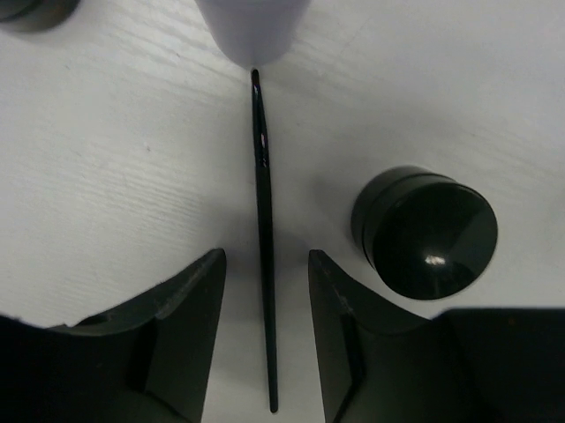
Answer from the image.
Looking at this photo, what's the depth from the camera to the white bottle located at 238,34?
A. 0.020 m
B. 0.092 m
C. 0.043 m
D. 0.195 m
B
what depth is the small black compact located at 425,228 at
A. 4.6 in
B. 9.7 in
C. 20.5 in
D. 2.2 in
A
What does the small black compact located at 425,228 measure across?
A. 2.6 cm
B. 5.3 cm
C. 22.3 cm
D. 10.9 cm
B
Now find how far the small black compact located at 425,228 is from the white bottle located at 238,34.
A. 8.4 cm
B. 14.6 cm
A
